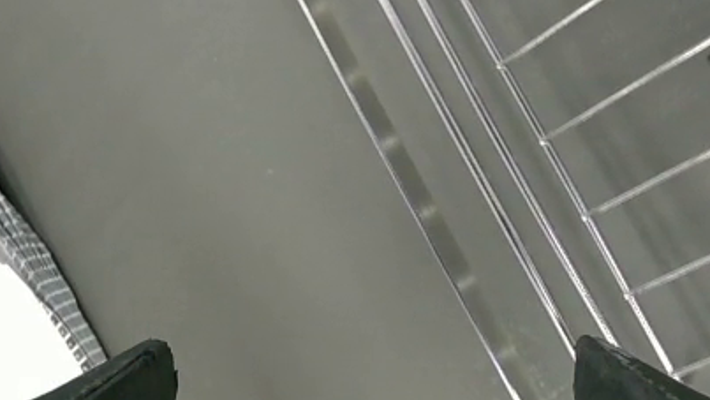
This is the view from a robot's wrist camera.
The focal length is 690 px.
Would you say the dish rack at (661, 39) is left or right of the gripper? Right.
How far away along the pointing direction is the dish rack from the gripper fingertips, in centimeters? 13 centimetres.
